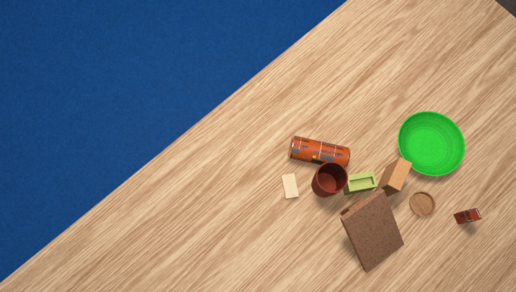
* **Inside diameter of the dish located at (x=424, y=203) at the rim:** 0.052 metres
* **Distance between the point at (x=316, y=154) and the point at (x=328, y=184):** 0.080 metres
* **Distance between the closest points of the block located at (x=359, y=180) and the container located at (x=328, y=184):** 0.008 metres
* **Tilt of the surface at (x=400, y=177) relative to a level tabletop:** 0°
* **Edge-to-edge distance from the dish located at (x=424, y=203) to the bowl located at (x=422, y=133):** 0.039 metres
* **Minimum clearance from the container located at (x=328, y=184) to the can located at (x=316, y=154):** 0.007 metres
